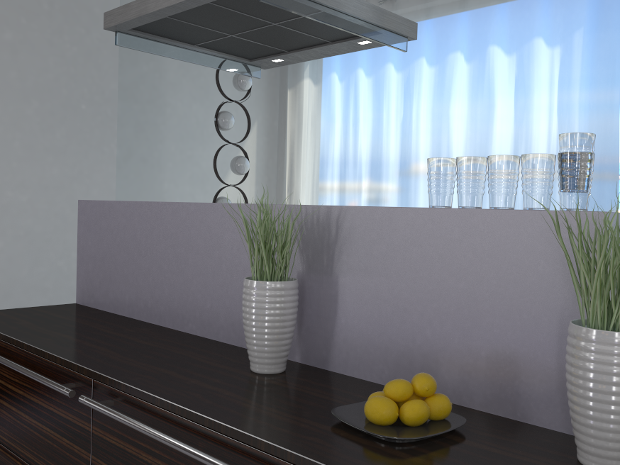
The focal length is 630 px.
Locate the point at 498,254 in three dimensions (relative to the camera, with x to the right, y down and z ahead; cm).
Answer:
(41, 5, 135)

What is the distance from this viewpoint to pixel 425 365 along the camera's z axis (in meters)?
1.48

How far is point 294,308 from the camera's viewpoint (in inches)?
65.1

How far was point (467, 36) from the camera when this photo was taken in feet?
15.3

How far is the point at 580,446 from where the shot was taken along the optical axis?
108 centimetres

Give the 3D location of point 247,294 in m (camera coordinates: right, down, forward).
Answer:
(-0.16, 0.16, 1.63)

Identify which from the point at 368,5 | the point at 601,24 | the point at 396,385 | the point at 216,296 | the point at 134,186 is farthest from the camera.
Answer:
the point at 134,186

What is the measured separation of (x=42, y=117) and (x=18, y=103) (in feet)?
0.49

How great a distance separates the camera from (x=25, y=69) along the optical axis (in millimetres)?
3717

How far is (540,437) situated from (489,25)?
13.2ft

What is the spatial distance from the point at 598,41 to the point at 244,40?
2.48 meters

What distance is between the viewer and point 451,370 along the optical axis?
143 cm

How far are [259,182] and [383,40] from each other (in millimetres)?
3736

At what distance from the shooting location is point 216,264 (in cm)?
205

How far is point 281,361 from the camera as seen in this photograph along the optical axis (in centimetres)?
165

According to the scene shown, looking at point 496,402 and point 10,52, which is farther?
point 10,52

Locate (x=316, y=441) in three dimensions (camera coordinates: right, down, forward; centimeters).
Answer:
(1, 39, 117)

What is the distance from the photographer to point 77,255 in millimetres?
2736

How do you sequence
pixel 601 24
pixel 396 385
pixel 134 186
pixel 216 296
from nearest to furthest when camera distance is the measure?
pixel 396 385, pixel 216 296, pixel 601 24, pixel 134 186

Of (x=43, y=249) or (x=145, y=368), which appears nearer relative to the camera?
(x=145, y=368)

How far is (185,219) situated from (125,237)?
0.40m

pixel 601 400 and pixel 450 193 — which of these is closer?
pixel 601 400

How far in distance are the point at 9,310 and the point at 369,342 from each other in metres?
1.61
